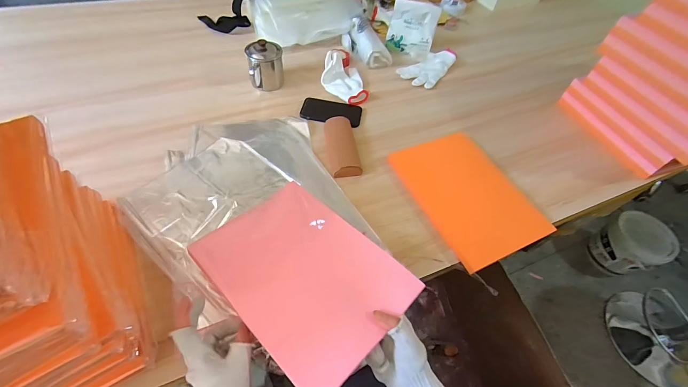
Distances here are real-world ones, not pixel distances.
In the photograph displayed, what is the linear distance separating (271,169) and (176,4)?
847 mm

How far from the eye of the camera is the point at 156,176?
0.574m

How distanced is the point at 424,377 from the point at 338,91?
693 mm

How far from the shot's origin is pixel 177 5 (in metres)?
1.024

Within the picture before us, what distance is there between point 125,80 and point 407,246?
0.806m

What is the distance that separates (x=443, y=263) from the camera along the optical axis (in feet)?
1.757

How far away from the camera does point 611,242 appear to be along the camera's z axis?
68.94 inches

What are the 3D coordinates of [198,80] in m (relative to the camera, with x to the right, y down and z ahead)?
(-0.395, -0.307, 0.808)

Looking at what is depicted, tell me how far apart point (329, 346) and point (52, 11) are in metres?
1.217

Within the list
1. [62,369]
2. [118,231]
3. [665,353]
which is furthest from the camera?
[665,353]

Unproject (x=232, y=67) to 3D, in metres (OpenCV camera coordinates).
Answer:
(-0.321, -0.364, 0.854)

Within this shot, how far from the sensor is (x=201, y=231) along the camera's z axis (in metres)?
0.508

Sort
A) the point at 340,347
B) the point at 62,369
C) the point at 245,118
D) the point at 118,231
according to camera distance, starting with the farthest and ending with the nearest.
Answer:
1. the point at 245,118
2. the point at 118,231
3. the point at 340,347
4. the point at 62,369

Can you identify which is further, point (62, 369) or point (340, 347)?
point (340, 347)

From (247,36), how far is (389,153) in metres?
0.645

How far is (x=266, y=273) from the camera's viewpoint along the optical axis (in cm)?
45.2

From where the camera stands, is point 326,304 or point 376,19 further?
point 376,19

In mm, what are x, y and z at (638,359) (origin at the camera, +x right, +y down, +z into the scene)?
(1387, 781, 1395)

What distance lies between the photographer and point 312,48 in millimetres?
942

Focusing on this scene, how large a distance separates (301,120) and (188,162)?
0.273 m

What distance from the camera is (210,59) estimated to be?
0.875 meters

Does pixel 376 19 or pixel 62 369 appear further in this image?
pixel 376 19

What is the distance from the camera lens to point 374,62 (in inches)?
36.00
